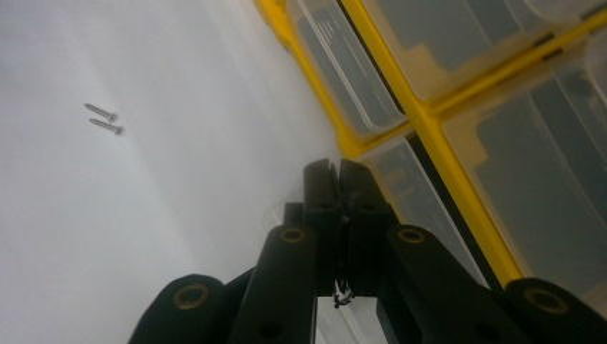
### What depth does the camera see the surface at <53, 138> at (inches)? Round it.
Approx. 9 in.

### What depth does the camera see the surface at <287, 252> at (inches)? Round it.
Approx. 3 in.

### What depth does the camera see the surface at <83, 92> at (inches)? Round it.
Approx. 9 in.

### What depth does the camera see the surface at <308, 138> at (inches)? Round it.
Approx. 10 in.

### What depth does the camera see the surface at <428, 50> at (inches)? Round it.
Approx. 5 in.

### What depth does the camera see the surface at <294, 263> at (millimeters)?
Approx. 65 mm.

